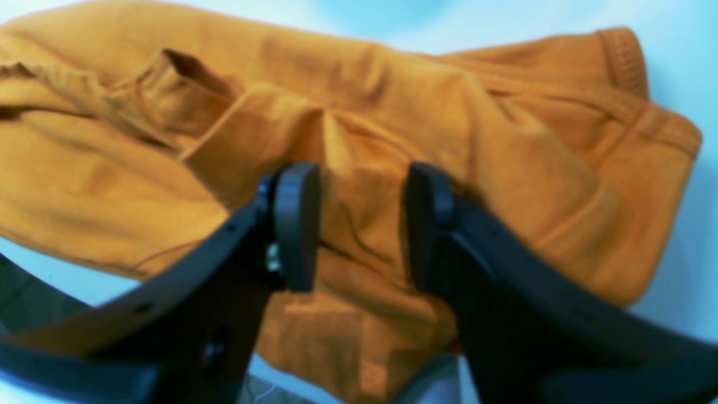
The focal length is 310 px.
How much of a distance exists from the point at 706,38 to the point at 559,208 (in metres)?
0.092

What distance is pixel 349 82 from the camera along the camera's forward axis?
0.382 feet

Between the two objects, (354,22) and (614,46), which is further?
(354,22)

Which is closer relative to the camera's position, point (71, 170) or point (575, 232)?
point (575, 232)

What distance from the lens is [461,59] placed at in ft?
0.368

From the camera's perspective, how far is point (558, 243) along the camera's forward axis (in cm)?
9.5

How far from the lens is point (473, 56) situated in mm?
113

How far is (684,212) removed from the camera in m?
0.119

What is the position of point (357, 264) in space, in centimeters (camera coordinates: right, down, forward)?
(-0.1, 2.4, 11.8)

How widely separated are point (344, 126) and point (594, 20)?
0.107 m

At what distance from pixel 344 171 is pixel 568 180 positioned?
0.072 meters

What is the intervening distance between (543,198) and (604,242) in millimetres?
24

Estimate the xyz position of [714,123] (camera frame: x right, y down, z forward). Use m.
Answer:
(0.134, -0.030, 0.113)

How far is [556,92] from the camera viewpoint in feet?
0.343

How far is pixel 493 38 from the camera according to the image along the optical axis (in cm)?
12.9

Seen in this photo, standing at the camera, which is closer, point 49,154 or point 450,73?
point 450,73

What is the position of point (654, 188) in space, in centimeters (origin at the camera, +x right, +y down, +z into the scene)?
(9.5, -0.4, 9.8)

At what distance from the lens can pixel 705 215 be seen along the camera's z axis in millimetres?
117

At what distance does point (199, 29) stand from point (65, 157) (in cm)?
10.8

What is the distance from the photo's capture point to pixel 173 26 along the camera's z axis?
13.7cm

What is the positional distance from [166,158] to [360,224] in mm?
107
